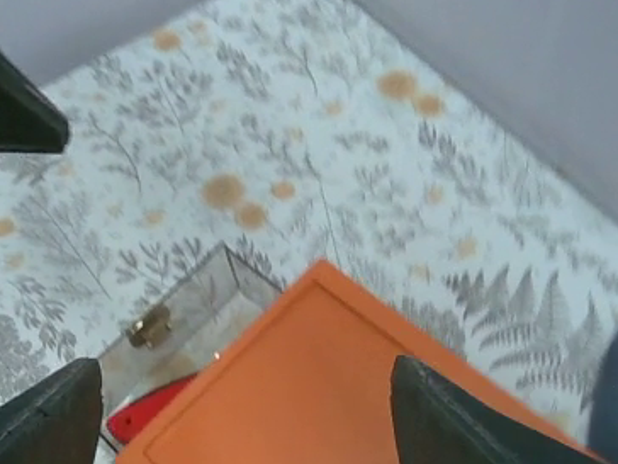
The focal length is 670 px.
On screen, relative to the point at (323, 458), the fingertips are higher.
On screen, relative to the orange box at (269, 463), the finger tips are higher.
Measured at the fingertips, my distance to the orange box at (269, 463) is 20 cm.
